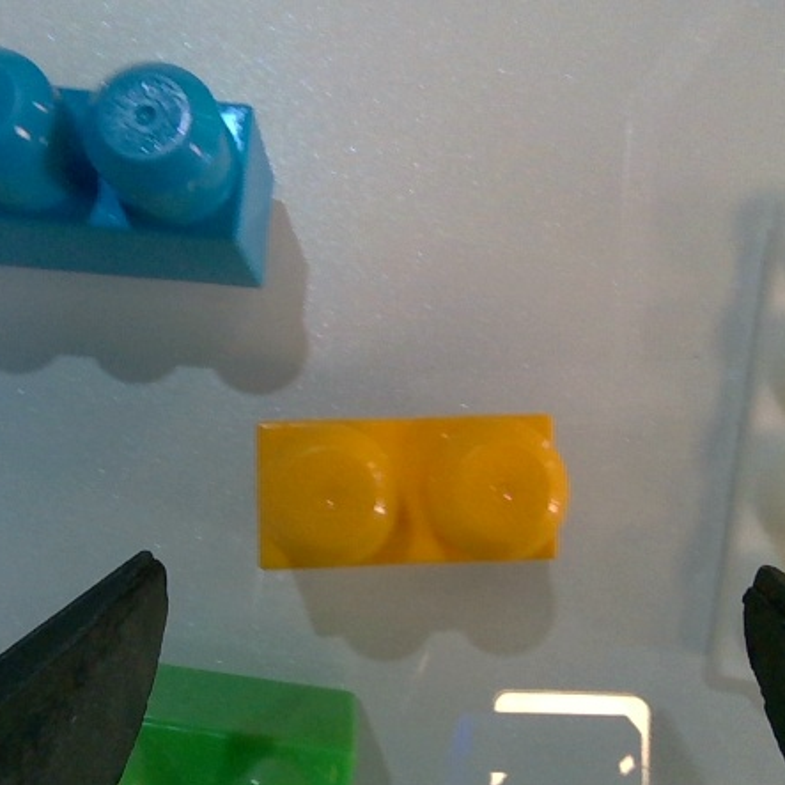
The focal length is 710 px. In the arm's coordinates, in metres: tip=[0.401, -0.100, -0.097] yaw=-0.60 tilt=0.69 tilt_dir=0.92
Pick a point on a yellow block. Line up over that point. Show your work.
Yellow block: at (410, 491)
Going straight down, the gripper lands at: (416, 573)
Offset right in the picture ≈ -0.003 m
Offset up in the picture ≈ 0.016 m
Picture right, in the arm's axes = (cos(yaw), sin(yaw)) = (cos(-0.60), sin(-0.60)) = (0.825, -0.565)
Picture up, in the arm's axes = (-sin(yaw), cos(yaw)) = (0.565, 0.825)
Move = offset right × picture right + offset up × picture up = -0.003 × (0.825, -0.565) + 0.016 × (0.565, 0.825) = (0.007, 0.015) m
Target = tip + move = (0.401, -0.100) + (0.007, 0.015) = (0.408, -0.085) m
Length of the move = √(0.007² + 0.015²) = 0.017 m
Lined up before moving (within 0.02 m)? 0.017 < 0.02, so yes
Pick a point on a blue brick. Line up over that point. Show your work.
Blue brick: at (43, 158)
Going straight down, the gripper lands at: (416, 573)
Offset right in the picture ≈ -0.076 m
Offset up in the picture ≈ 0.078 m
Picture right, in the arm's axes = (cos(yaw), sin(yaw)) = (cos(-0.60), sin(-0.60)) = (0.825, -0.565)
Picture up, in the arm's axes = (-sin(yaw), cos(yaw)) = (0.565, 0.825)
Move = offset right × picture right + offset up × picture up = -0.076 × (0.825, -0.565) + 0.078 × (0.565, 0.825) = (-0.019, 0.107) m
Target = tip + move = (0.401, -0.100) + (-0.019, 0.107) = (0.382, 0.007) m
Length of the move = √((-0.019)² + 0.107²) = 0.109 m
Lined up before moving (within 0.02 m)? 0.109 ≥ 0.02, so no
